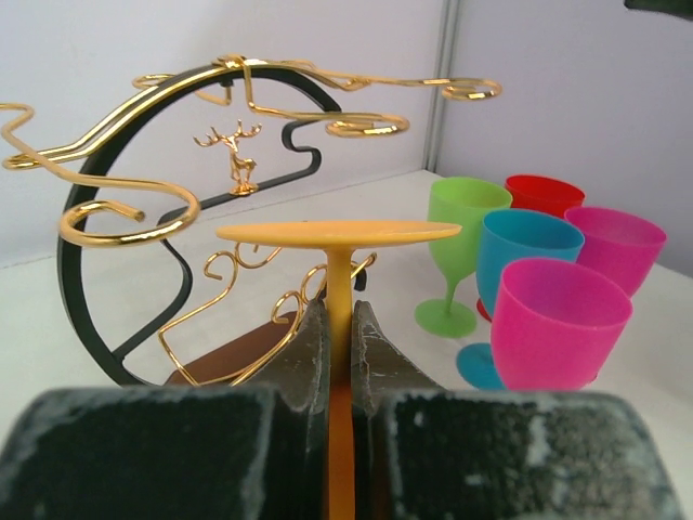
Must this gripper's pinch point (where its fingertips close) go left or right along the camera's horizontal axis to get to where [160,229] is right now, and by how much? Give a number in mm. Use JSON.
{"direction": "left", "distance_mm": 62}

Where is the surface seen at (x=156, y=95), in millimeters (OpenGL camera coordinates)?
(-109, 93, -235)

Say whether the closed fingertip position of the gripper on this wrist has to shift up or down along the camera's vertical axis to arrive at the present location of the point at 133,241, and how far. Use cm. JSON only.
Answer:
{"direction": "up", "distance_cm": 2.5}

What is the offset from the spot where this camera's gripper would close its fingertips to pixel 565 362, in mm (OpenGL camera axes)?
(140, -46, -118)

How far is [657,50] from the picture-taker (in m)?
0.631

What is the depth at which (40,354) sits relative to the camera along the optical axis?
438 mm

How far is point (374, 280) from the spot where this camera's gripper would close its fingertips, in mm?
439

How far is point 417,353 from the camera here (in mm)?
466

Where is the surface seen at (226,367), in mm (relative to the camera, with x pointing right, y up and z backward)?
(-121, -106, -416)

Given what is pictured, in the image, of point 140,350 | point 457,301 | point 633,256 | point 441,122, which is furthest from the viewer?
point 441,122

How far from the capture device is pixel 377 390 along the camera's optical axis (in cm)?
7.6

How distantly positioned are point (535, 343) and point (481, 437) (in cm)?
26.5

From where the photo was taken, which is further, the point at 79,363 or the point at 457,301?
the point at 457,301

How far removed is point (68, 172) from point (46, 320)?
0.399 m

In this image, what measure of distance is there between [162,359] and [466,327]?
13.47 inches

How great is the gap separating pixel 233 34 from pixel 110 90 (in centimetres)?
20.0

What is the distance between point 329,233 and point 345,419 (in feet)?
0.164

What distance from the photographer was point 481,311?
53.1 centimetres

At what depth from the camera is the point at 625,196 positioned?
28.36 inches

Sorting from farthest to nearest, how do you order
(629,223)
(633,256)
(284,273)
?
(284,273)
(629,223)
(633,256)

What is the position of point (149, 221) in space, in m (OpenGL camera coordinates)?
(-0.333, 0.065, -0.699)

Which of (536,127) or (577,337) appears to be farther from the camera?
(536,127)

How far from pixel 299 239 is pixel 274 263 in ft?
1.685

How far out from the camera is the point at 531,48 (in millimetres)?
777

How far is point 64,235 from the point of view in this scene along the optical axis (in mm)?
137

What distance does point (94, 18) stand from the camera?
538mm
